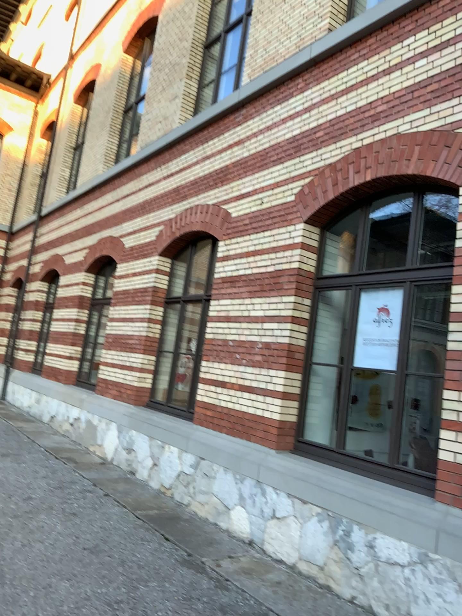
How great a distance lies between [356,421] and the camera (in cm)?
469

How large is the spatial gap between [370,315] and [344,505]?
5.53 feet

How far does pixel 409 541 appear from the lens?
3.56m

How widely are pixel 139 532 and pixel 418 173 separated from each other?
4.02 metres

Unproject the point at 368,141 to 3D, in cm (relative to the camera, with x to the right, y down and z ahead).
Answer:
(128, -148, 473)

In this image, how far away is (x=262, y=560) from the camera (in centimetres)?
429

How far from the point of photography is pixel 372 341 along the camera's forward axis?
15.3ft

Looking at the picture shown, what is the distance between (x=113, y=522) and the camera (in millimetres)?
4840

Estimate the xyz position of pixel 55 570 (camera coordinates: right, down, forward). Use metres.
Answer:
(-1.27, 1.95, 3.69)

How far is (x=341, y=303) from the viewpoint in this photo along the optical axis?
489 cm

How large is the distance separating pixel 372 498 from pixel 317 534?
635 mm

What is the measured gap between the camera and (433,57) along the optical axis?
427 cm

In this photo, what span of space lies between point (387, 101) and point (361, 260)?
146 cm

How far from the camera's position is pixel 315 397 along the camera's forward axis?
4.96 meters

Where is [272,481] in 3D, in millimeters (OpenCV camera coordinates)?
(389, 1674, 4746)

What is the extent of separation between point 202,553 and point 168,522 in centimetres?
76

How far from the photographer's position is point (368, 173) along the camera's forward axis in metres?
4.67
